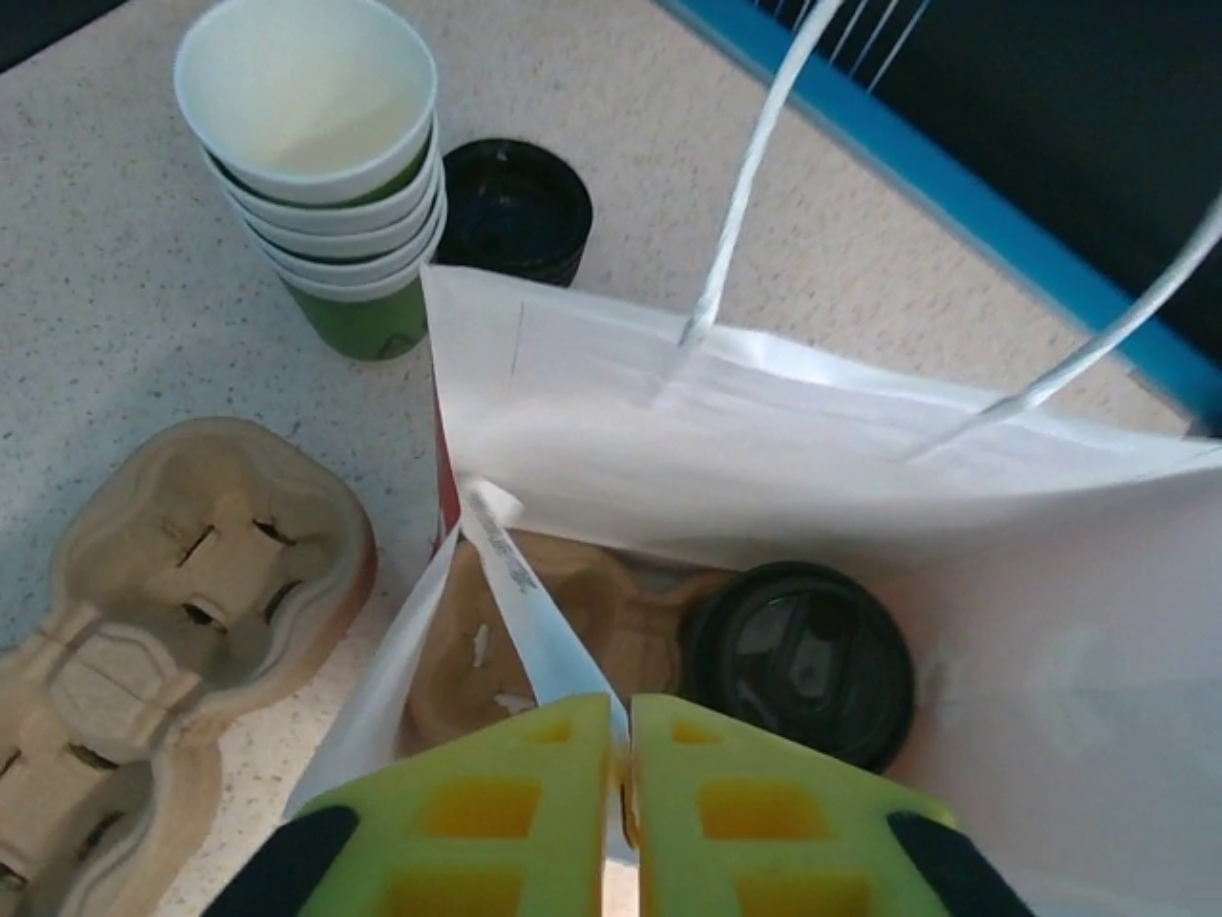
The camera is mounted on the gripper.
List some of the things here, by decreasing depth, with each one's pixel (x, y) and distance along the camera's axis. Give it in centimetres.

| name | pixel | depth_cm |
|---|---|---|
| black cup lid | [518, 209] | 42.0 |
| paper cup | [384, 319] | 35.5 |
| paper cup | [352, 274] | 30.3 |
| black cup lid | [793, 650] | 29.0 |
| paper cup | [321, 247] | 28.8 |
| paper cup | [401, 201] | 27.7 |
| paper cup | [302, 102] | 26.3 |
| white paper bag | [1051, 583] | 23.4 |

